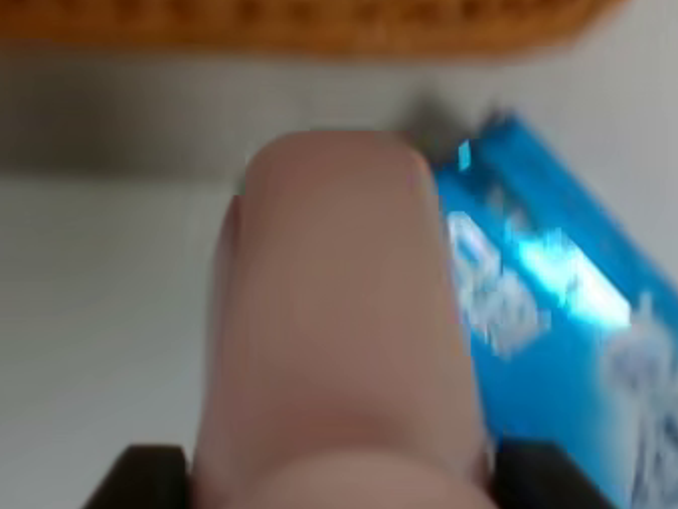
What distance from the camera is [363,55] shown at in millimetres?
243

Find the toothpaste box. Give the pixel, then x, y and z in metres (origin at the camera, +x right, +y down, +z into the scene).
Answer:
(652, 409), at (0.071, 0.035, 0.277)

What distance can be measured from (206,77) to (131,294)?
0.063m

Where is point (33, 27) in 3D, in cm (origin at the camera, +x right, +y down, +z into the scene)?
(-6.2, -4.6, 24.4)

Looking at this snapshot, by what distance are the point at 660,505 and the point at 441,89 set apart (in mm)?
123

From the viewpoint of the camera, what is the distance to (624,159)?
32.5 cm

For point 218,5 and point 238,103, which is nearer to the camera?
point 218,5

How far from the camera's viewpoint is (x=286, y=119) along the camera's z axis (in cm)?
33.1

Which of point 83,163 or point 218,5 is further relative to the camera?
point 83,163

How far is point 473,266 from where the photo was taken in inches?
11.08

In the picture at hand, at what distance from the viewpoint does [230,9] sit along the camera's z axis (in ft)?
0.792

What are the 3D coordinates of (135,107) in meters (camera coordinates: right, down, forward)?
(-0.056, -0.041, 0.334)

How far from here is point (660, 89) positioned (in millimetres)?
327

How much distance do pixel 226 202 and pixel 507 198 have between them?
0.277 feet

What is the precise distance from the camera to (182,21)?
0.793 ft

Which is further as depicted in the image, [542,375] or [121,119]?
[121,119]

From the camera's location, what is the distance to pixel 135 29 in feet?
0.795

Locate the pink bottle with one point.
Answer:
[343, 427]

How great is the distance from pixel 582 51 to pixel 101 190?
136 millimetres
